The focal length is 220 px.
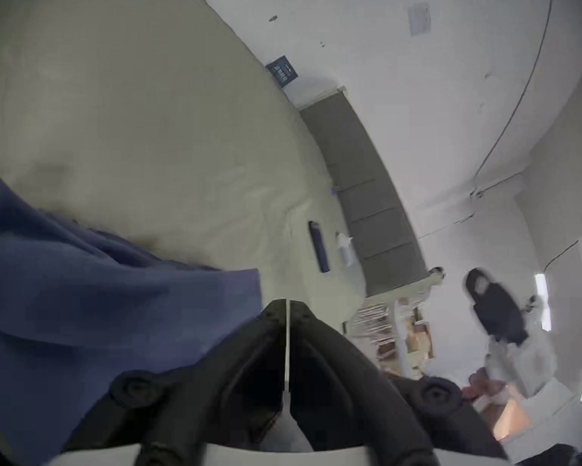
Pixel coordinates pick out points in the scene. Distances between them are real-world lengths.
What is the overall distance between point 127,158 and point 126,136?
0.027 m

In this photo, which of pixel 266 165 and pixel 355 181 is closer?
pixel 266 165

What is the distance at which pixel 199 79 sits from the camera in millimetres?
309

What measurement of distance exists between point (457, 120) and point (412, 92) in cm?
89.2

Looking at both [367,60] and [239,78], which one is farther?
[367,60]

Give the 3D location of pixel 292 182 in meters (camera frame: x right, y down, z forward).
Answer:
(0.004, -0.138, 0.581)

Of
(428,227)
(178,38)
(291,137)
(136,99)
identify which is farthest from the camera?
(428,227)

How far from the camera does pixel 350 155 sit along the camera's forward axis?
3.241 ft

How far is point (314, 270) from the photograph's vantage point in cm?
52.8

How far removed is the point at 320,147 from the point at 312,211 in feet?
1.855

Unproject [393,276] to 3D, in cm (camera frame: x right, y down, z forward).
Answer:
(42.3, 18.5, 82.2)

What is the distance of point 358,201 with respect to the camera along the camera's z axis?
0.933 m

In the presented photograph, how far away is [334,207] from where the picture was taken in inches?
34.80

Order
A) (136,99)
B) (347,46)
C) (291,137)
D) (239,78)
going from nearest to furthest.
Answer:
(136,99) < (239,78) < (291,137) < (347,46)

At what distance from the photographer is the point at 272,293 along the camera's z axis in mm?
336

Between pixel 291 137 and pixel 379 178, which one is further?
pixel 379 178

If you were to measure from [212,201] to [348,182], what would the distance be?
81.3cm

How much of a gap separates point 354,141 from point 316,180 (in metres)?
0.392

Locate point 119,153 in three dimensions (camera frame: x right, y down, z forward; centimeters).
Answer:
(-16.7, -7.2, 15.5)

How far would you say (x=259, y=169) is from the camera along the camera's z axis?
1.405ft

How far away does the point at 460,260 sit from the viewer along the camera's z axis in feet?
12.798

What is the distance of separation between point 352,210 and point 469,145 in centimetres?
271.8

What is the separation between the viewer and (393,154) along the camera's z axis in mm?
2067
